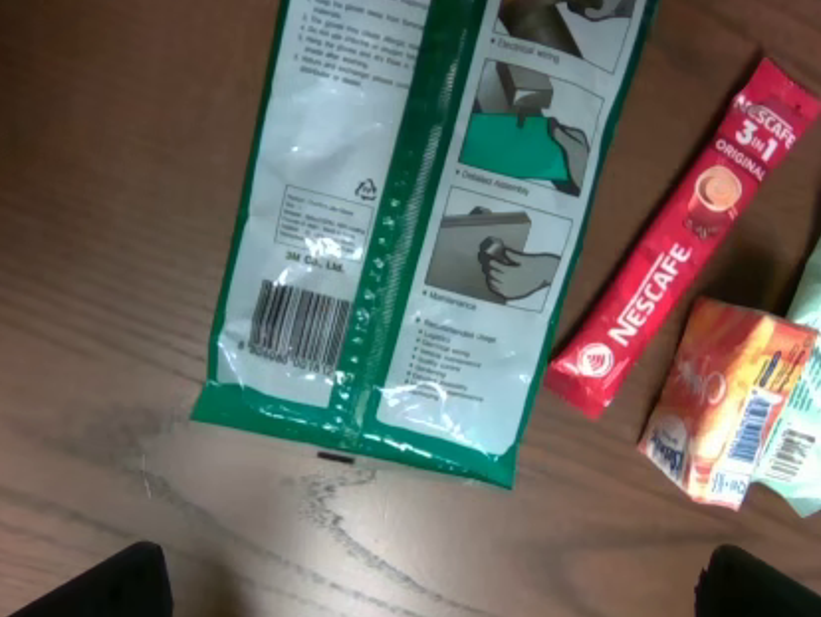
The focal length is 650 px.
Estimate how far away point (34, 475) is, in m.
0.279
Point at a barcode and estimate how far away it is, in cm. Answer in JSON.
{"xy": [298, 314], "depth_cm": 25.5}
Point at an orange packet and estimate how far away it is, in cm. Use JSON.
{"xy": [744, 350], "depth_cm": 23.2}
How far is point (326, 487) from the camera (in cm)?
28.9
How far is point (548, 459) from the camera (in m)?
0.291
